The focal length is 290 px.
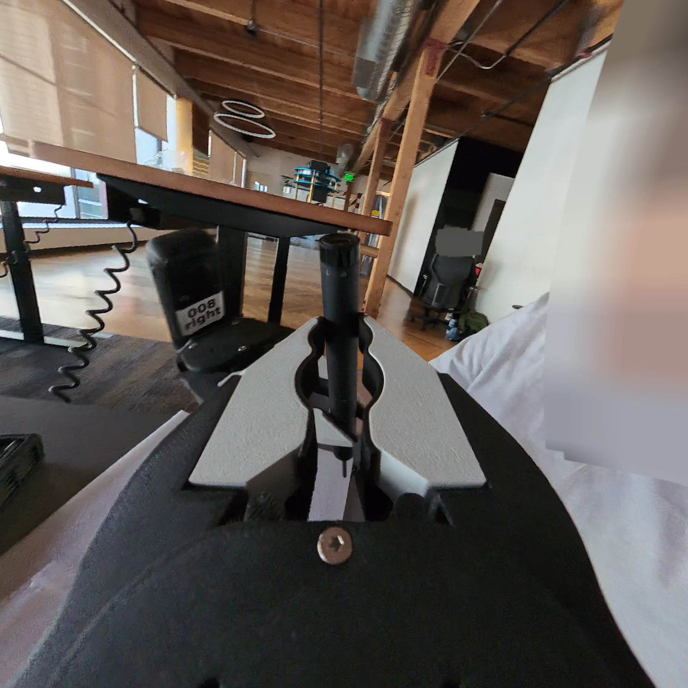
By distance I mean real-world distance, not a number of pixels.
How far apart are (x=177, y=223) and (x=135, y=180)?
0.778ft

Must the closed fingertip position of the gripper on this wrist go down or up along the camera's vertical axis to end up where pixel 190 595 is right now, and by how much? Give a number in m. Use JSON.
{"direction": "down", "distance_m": 0.053}

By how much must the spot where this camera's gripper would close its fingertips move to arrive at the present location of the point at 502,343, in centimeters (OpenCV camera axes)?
(20.9, 1.4, 22.6)

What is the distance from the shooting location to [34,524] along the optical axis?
274mm

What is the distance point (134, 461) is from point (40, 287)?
338.1cm

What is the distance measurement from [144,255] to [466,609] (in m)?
5.742

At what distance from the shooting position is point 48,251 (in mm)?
3740

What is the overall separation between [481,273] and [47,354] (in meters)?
4.299

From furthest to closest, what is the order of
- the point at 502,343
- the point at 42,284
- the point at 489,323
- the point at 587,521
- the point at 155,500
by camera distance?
the point at 489,323, the point at 42,284, the point at 502,343, the point at 587,521, the point at 155,500

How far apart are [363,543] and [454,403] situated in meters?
0.047

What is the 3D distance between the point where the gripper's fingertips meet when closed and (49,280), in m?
3.931

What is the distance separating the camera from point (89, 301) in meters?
2.529

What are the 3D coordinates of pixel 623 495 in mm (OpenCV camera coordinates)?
(229, 124, 237)

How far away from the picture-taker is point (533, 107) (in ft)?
13.380

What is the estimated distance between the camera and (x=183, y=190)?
0.602 meters

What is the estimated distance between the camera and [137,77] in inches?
183.48

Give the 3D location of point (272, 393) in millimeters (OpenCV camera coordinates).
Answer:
(-22, 15, 87)

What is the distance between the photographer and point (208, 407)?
0.083 m

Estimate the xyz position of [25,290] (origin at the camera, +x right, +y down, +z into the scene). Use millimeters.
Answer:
(-1787, -301, 1622)

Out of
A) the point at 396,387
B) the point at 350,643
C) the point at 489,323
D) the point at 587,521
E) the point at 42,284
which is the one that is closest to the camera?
the point at 350,643

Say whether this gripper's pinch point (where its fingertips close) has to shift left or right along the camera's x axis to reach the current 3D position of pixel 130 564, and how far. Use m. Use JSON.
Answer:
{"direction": "left", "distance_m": 0.037}

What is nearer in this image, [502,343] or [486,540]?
[486,540]

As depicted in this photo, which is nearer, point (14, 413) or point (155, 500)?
point (155, 500)

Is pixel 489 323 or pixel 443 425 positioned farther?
pixel 489 323

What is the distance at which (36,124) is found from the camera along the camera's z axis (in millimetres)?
3269

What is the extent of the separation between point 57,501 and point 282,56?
21.328 ft

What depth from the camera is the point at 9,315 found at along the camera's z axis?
2032mm
